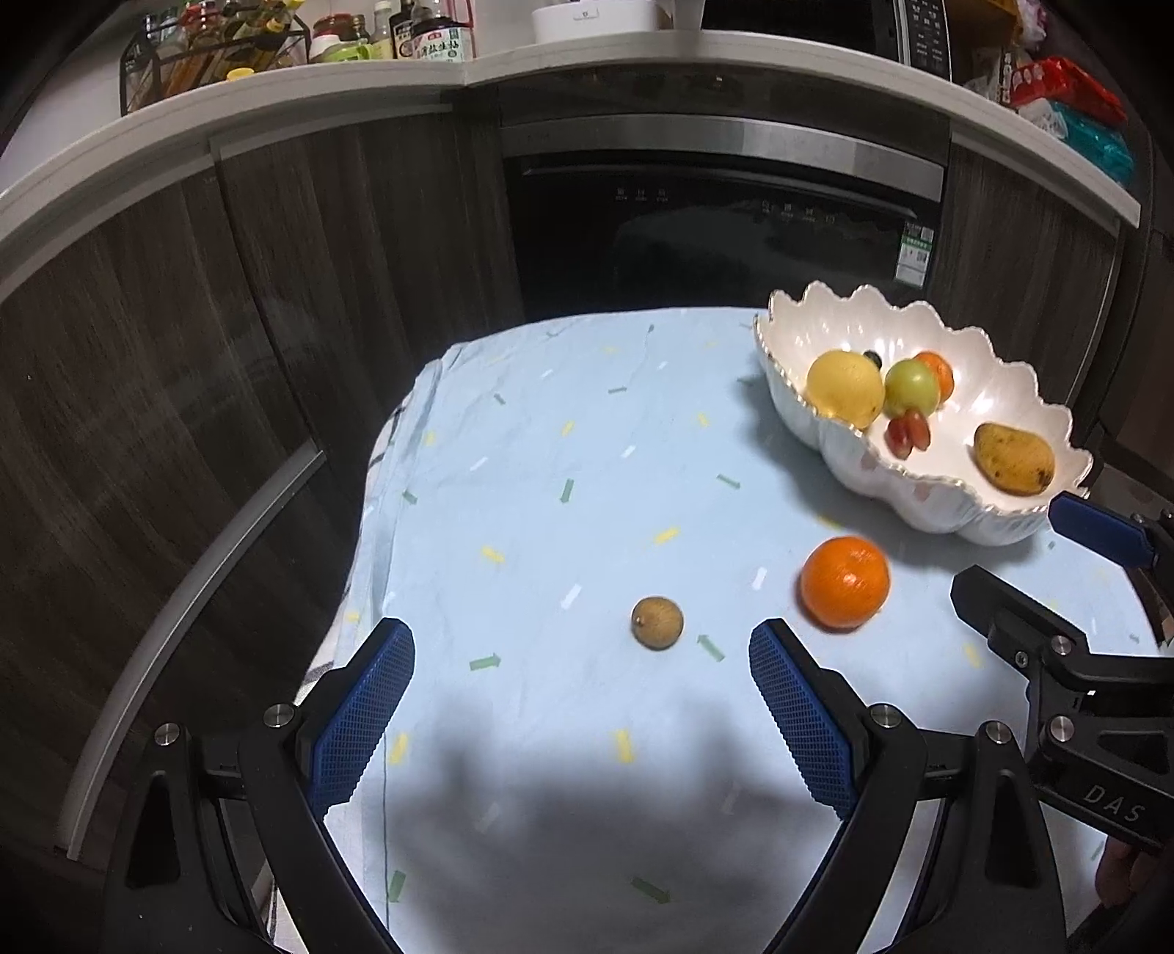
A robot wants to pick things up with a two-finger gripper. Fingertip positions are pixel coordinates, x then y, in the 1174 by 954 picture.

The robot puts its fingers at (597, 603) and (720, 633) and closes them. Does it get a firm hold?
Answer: Yes

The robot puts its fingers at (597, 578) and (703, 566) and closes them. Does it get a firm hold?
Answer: No

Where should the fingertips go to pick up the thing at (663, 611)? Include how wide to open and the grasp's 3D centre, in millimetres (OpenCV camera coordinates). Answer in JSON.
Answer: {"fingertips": [[654, 589], [660, 668]], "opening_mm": 41, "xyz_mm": [34, 58, 196]}

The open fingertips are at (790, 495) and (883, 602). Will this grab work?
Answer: No

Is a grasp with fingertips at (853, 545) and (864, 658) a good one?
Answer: Yes

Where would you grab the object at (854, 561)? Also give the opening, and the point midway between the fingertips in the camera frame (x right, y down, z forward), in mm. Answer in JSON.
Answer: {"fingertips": [[787, 555], [888, 631]], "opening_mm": 68, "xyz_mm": [128, 47, 195]}

